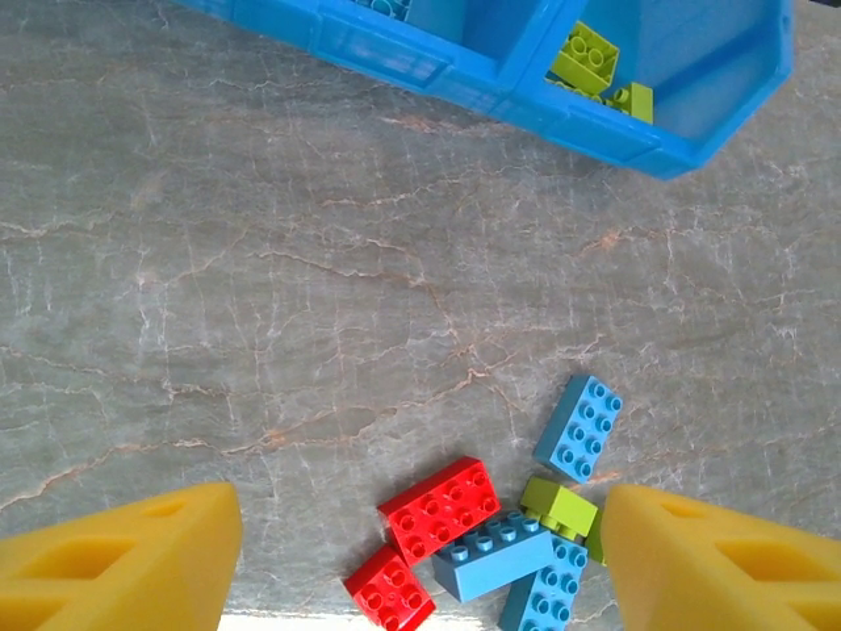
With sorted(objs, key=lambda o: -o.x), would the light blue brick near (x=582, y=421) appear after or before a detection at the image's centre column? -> before
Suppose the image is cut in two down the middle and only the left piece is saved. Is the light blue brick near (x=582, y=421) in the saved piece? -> no
